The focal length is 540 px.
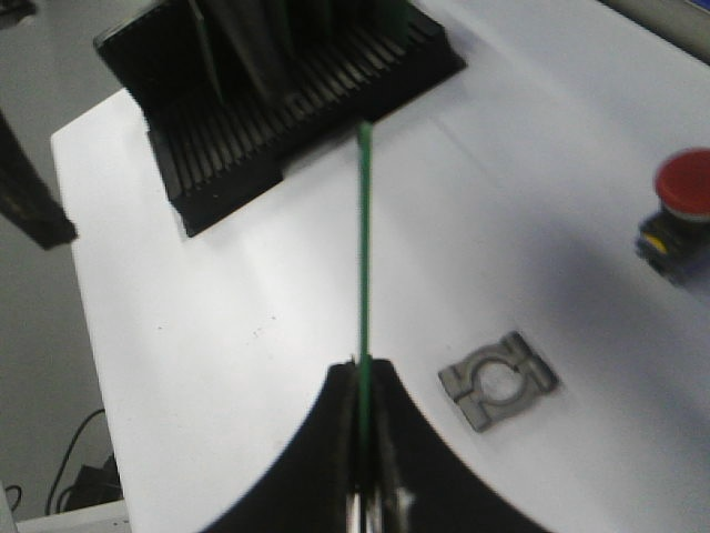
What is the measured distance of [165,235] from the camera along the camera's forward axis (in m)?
0.462

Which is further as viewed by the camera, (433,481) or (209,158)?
(209,158)

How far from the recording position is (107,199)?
0.512 metres

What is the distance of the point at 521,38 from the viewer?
44.2 cm

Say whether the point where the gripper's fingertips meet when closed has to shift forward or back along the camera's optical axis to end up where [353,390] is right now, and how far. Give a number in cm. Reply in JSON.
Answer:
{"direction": "back", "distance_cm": 1.9}

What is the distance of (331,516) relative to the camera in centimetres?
6.4

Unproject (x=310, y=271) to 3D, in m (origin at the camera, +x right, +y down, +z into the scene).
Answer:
(-0.030, 0.013, 0.394)

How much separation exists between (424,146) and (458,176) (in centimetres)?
4.2

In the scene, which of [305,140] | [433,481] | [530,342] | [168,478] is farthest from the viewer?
[305,140]

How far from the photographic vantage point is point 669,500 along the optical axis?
25.8cm

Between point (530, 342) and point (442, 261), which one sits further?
point (442, 261)

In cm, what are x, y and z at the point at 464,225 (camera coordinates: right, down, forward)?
(7.6, -1.9, 37.0)

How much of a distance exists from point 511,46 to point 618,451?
313 mm

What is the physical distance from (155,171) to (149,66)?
0.311ft

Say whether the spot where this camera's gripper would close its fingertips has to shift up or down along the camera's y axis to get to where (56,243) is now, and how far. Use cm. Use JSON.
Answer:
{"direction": "up", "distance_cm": 3.5}

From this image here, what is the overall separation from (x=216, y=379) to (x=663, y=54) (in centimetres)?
38.3

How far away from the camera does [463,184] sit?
0.388 metres

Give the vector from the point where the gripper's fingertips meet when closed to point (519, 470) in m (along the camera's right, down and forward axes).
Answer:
(0.084, 0.080, 0.168)

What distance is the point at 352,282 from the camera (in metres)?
0.377

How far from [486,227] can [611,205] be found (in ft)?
0.250

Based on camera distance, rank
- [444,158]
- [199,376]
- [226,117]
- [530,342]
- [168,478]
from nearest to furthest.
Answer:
[530,342] < [168,478] < [199,376] < [444,158] < [226,117]

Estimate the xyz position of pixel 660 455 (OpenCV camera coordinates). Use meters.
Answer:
(0.150, 0.098, 0.268)

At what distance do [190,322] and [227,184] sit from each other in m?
0.112

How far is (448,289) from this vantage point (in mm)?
350

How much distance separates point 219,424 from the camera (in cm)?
35.5

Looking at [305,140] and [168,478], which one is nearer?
[168,478]

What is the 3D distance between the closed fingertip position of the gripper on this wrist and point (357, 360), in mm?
230
